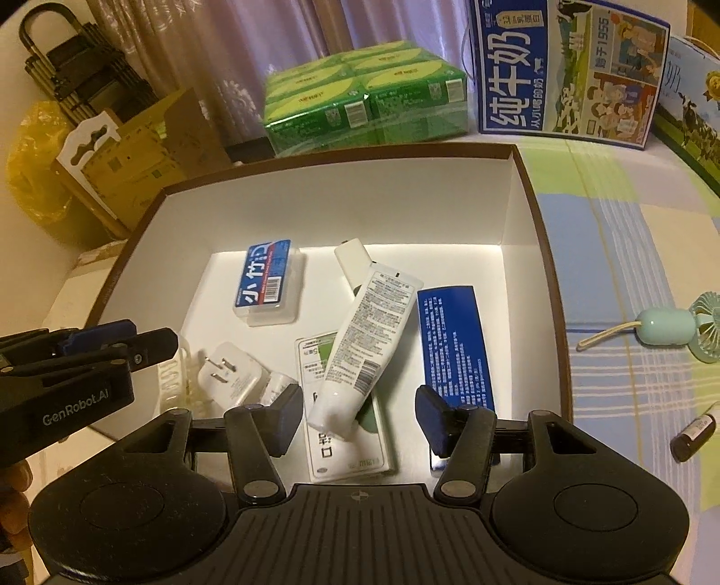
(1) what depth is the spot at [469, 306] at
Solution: Estimated at 0.213 meters.
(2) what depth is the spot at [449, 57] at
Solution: Estimated at 1.024 meters.
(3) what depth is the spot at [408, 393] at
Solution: Estimated at 0.258 meters.
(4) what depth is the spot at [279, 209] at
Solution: Estimated at 0.315 meters.
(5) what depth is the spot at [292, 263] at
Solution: Estimated at 0.333 meters.
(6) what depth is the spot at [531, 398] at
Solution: Estimated at 0.180 meters.
